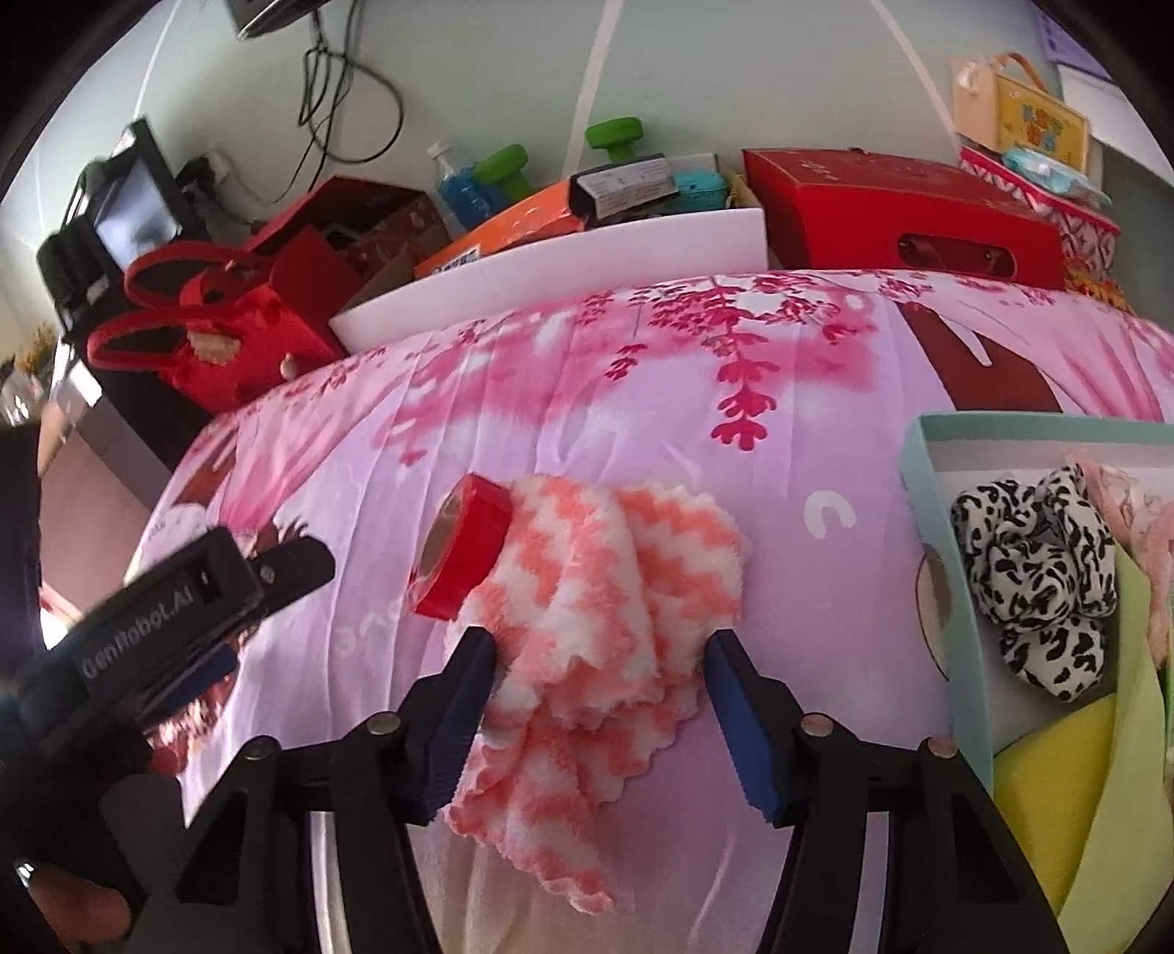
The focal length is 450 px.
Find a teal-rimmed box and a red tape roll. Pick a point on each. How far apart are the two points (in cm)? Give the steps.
Teal-rimmed box: pixel (927, 507), depth: about 11.9 cm
Red tape roll: pixel (463, 558), depth: about 13.8 cm
Difference across the image: about 15.1 cm
Depth difference = 13.8 - 11.9 = 1.9 cm
Total distance = sqrt(difference across the image^2 + depth difference^2) = sqrt(15.1^2 + 1.9^2) = 15.2 cm
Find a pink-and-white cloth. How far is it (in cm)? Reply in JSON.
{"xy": [595, 588], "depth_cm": 11.3}
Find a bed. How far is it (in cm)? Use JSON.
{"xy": [661, 353], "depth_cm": 22.6}
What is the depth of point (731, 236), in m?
0.270
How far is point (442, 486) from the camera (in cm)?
20.9
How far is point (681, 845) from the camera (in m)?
0.098
